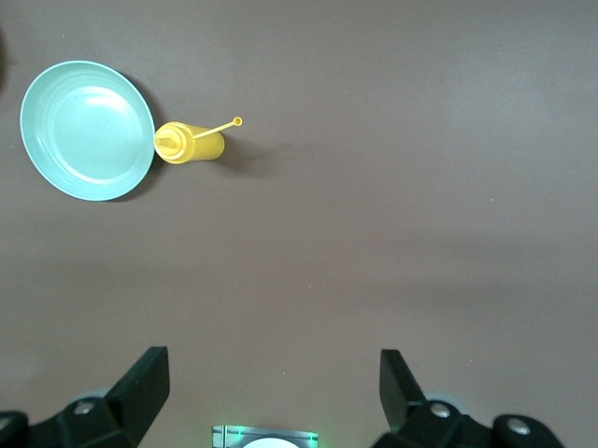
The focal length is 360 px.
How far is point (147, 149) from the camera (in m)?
0.536
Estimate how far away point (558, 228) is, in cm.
56.5
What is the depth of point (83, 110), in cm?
53.3
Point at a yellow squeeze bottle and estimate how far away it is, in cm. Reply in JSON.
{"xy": [179, 142], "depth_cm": 40.8}
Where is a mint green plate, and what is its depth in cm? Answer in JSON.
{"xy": [88, 130], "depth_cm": 54.0}
